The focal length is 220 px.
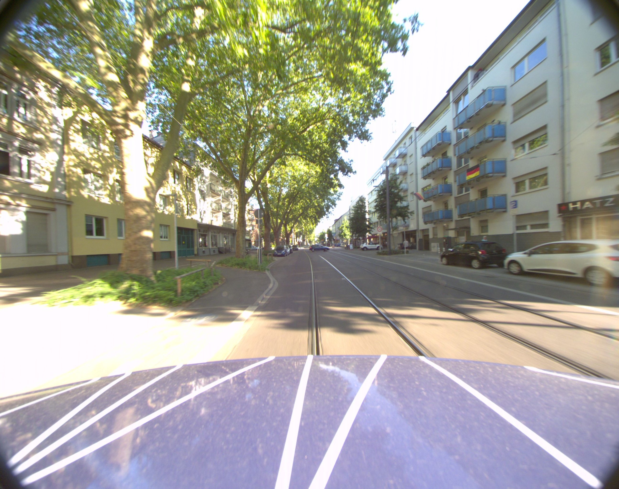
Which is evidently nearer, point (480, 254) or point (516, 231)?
point (480, 254)

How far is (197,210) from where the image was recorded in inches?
1266

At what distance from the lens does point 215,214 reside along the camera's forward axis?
39.6 meters

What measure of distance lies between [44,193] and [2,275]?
5334 mm

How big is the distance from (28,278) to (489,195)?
32.3 m

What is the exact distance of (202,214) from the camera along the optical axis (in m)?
33.9

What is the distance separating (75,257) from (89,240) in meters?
1.59

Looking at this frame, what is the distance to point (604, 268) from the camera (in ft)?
21.4

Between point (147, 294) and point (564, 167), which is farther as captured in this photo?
point (564, 167)

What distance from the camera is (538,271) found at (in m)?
8.40

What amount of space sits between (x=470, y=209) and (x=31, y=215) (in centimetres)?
3146

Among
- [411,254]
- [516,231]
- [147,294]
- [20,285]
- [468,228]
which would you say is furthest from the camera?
[411,254]

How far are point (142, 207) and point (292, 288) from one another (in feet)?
20.4

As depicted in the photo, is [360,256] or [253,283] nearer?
[253,283]

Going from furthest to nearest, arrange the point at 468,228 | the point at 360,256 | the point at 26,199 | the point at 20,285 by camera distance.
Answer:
the point at 360,256 > the point at 468,228 > the point at 26,199 > the point at 20,285

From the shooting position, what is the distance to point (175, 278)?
9518 mm

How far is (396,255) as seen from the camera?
2597 centimetres

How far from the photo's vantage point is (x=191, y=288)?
711 centimetres

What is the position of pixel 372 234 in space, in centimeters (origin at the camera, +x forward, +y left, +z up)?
(5479, -1566, 318)

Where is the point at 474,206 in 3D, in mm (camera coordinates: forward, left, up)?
(18418, -13858, 3380)

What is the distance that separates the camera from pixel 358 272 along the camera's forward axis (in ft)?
40.8

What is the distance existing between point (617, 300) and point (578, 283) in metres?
1.73

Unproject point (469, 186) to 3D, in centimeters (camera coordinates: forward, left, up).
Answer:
(1913, -1396, 529)
